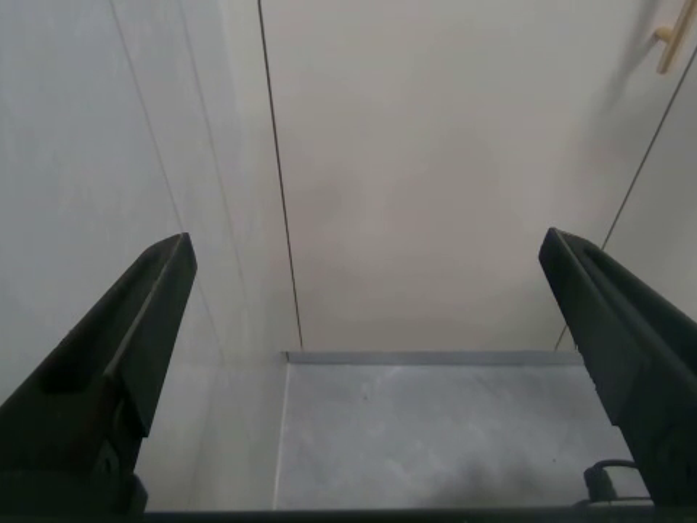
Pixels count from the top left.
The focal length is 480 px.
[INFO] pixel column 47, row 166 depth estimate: 6.5 in
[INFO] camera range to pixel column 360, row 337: 28.3 in
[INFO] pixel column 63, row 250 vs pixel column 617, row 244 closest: pixel column 63, row 250
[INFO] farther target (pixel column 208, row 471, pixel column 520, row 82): pixel column 520, row 82
